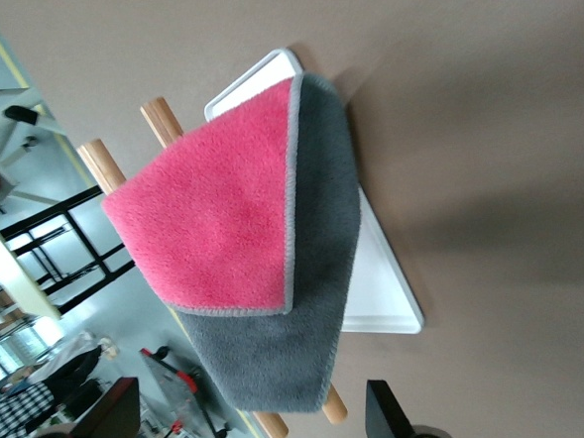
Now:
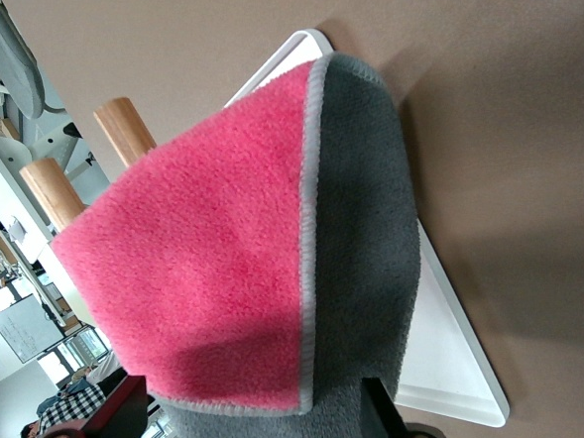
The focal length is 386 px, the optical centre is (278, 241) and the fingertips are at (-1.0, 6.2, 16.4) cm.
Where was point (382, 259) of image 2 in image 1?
[335, 210]
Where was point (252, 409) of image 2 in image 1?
[252, 310]
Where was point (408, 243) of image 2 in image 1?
[352, 199]
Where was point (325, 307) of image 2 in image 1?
[299, 243]
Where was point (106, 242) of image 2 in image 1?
[151, 197]
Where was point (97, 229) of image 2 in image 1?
[146, 188]
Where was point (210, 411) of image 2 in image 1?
[223, 315]
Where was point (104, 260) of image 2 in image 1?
[148, 210]
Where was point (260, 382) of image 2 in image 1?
[258, 290]
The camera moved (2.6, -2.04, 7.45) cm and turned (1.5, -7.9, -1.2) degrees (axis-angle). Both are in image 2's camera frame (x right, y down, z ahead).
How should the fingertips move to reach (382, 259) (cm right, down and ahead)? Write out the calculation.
In image 1: (335, 210)
Lens distortion: small
Without the rotation = (335, 210) rotated by (-1.5, 7.9, 1.2) degrees = (391, 221)
Shift in y = 221 - 259 = -38 px
Pixels from centre = 221 - 241 = -20 px
Depth = (focal length * move down - pixels from centre * move ahead) / shift = (386 * (-2.04) - (-20) * 7.45) / (-38) = (-787.44 - (-149)) / (-38) = -638.44 / (-38) = 16.8 cm
Right of the camera = (x - centre x) * depth / focal length = (382 - 278) * 16.8 / 386 = 4.5 cm
Down from the camera = (y - centre y) * depth / focal length = (259 - 241) * 16.8 / 386 = 0.8 cm
Offset = (right, down, depth) - fingertips = (4.5, 0.8, 16.8) - (-1.0, 6.2, 16.4) = (5.5, -5.4, 0.4) cm
Between the fingers? no
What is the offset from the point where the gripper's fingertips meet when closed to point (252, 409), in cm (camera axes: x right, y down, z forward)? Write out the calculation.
In image 1: (252, 310)
Lens distortion: small
Without the rotation = (252, 310) rotated by (-1.5, 7.9, 1.2) degrees = (304, 320)
Shift in y = 320 - 409 = -89 px
Pixels from centre = 320 - 241 = 79 px
Depth = (focal length * move down - pixels from centre * move ahead) / shift = (386 * (-2.04) - 79 * 7.45) / (-89) = (-787.44 - 588.55) / (-89) = -1375.99 / (-89) = 15.5 cm
Right of the camera = (x - centre x) * depth / focal length = (252 - 278) * 15.5 / 386 = -1.0 cm
Down from the camera = (y - centre y) * depth / focal length = (409 - 241) * 15.5 / 386 = 6.7 cm
Offset = (right, down, depth) - fingertips = (-1.0, 6.7, 15.5) - (-1.0, 6.2, 16.4) = (0.0, 0.5, -0.9) cm
Between the fingers? yes
